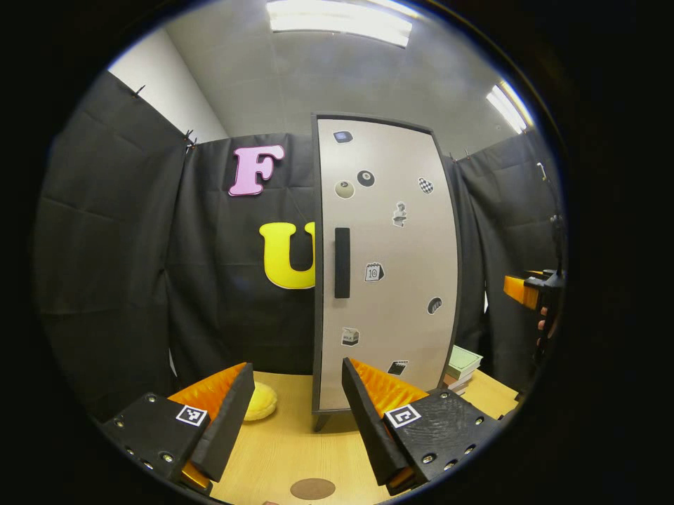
The estimated depth of the point at 213,132 from the camera is 1500 millimeters.
The point at 429,360 and the point at 281,88 are 2193 millimeters apart.
The point at 366,256 and the point at 139,208 differ in depth, and the closer of them is the point at 366,256.
